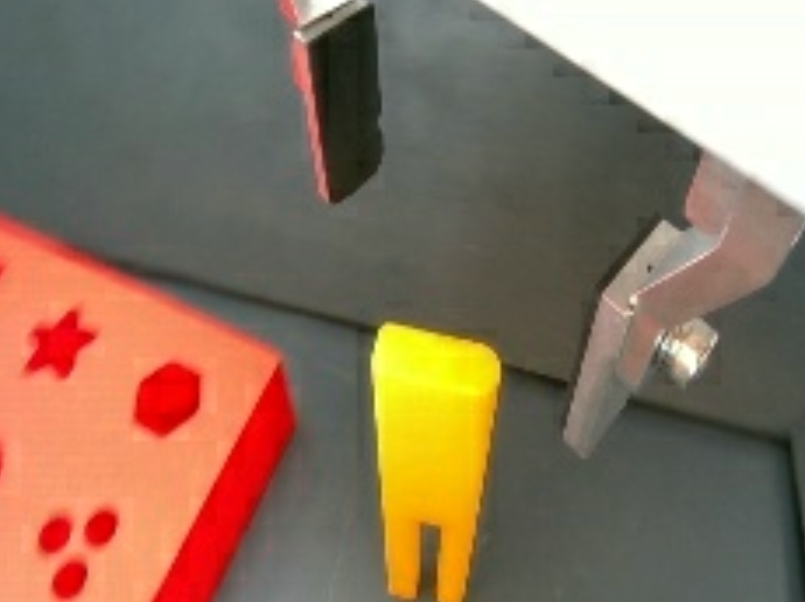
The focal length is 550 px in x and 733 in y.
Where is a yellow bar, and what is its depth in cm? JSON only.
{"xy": [435, 397], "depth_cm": 16.8}
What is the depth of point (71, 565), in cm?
24.1
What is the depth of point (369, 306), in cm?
35.6
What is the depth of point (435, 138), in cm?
33.2
